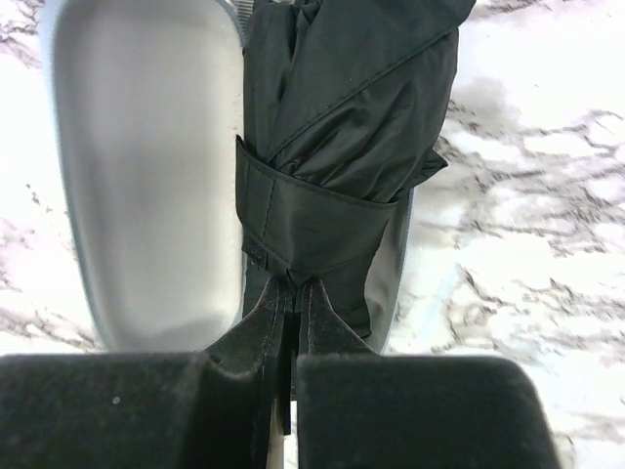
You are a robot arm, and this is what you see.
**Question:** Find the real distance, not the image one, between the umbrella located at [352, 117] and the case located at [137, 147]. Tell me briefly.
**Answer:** Around 15.4 cm, point to point.

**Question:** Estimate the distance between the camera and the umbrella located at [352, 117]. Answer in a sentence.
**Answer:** That's 10.7 cm.

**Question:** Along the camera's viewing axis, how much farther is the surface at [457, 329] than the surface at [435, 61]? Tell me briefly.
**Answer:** Just about 10.6 cm.

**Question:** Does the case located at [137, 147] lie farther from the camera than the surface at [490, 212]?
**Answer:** Yep

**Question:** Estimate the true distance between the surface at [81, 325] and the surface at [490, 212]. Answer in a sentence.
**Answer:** That's roughly 29.6 cm.

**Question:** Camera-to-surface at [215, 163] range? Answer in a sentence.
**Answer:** The depth is 20.8 cm.

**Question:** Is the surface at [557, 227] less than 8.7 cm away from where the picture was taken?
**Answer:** Nope

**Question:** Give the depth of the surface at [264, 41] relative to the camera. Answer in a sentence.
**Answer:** I'd say 11.6 cm.

